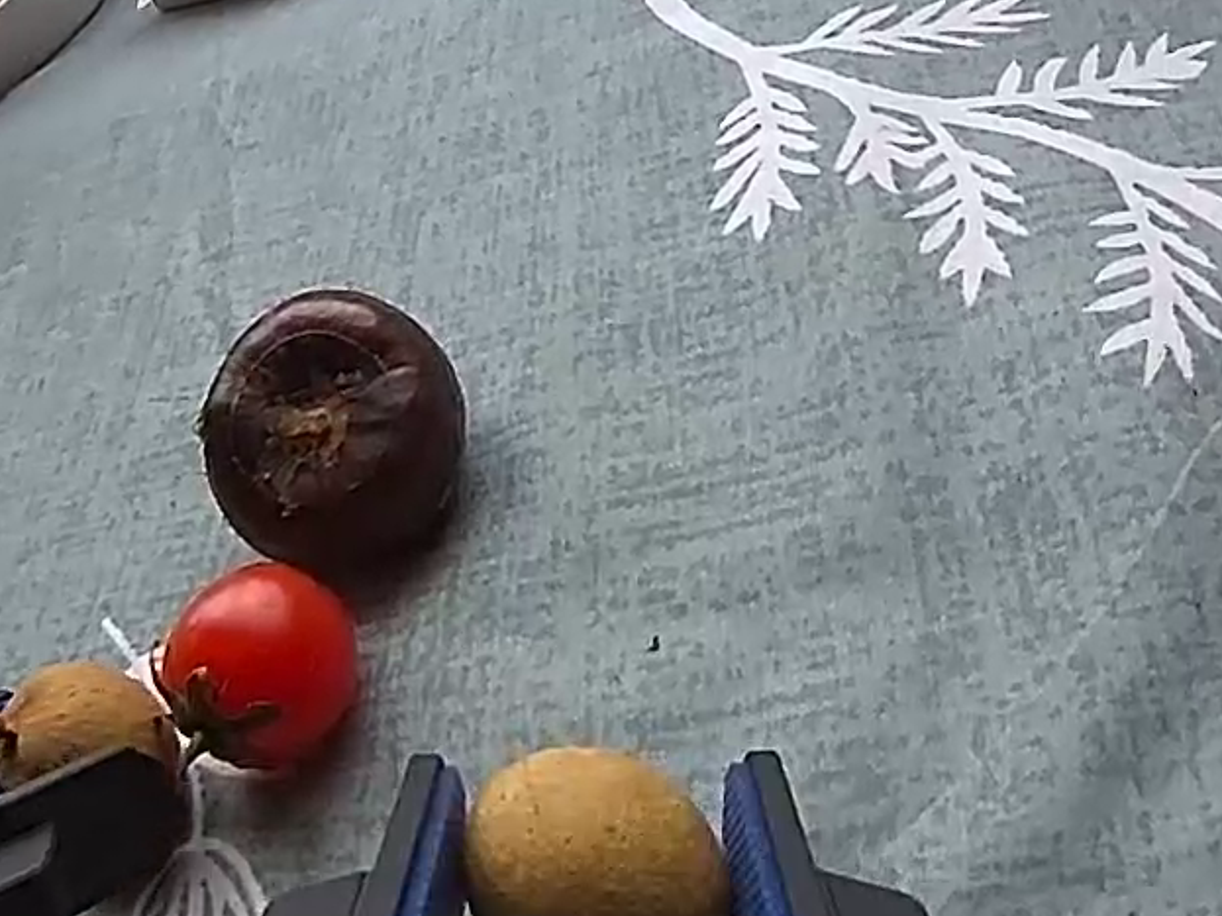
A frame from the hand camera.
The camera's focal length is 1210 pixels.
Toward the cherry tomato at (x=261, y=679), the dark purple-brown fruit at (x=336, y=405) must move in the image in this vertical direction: down.
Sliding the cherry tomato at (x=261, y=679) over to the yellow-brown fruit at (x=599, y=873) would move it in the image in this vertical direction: down.
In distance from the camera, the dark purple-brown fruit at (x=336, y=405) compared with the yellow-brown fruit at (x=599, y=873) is farther.
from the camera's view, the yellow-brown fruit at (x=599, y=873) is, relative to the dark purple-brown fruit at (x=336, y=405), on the right.
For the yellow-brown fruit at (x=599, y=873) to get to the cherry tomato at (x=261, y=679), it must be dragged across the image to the left.
